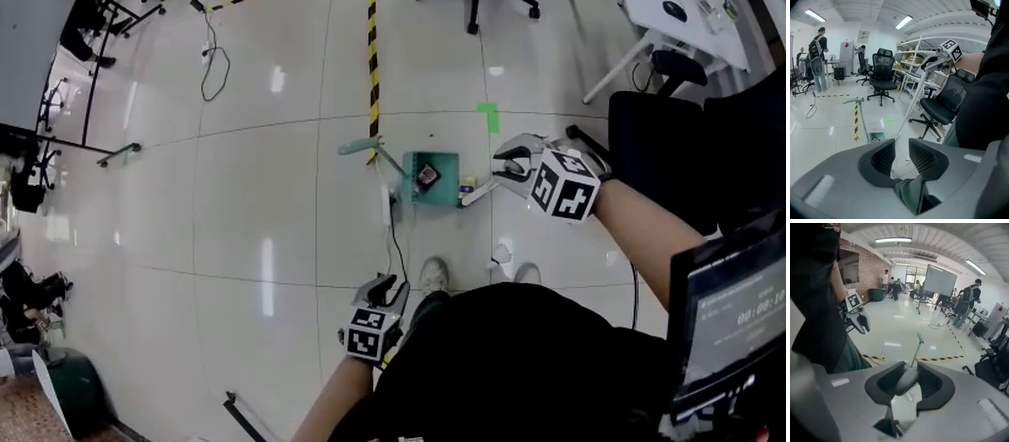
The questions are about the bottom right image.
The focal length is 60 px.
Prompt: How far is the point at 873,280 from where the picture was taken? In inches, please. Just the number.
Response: 110.1

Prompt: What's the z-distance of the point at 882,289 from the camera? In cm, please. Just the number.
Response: 285.6

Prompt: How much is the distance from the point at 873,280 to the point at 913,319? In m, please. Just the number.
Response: 3.112

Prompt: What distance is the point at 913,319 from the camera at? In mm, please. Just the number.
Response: 1912

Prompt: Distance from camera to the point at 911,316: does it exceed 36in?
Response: yep

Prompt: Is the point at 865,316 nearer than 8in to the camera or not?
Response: nope

